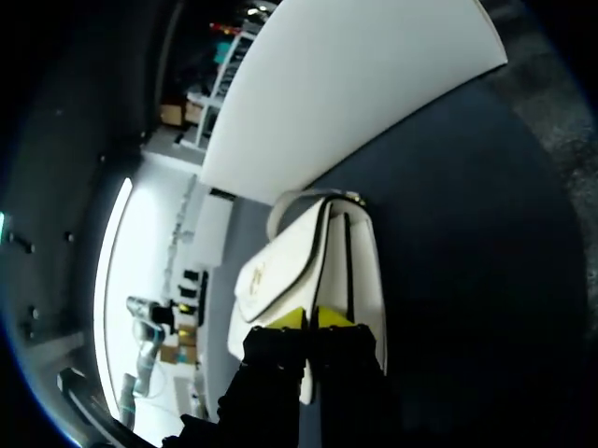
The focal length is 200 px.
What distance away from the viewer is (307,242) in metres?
0.137

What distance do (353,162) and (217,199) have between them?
2.623 feet

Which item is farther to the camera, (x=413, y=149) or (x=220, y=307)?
(x=220, y=307)

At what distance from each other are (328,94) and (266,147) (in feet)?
0.320

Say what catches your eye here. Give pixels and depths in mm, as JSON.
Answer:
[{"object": "bag", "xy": [280, 272], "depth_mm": 152}]

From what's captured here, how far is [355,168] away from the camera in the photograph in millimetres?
195

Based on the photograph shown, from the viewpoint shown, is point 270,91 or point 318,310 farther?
point 270,91

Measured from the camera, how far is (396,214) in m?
0.140

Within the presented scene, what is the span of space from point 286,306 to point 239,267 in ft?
1.305

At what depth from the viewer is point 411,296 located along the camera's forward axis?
112 mm

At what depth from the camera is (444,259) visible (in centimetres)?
10.0

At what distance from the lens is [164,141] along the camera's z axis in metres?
2.755

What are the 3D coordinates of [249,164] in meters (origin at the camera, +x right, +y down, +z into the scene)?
(-0.077, -0.086, 0.237)

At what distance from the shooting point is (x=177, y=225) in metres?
2.064

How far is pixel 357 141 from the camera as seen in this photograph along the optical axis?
0.191 meters

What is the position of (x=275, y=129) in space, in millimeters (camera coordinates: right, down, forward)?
(-35, -106, 184)

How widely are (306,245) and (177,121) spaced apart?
3.856 metres

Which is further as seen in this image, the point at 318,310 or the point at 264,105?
the point at 264,105
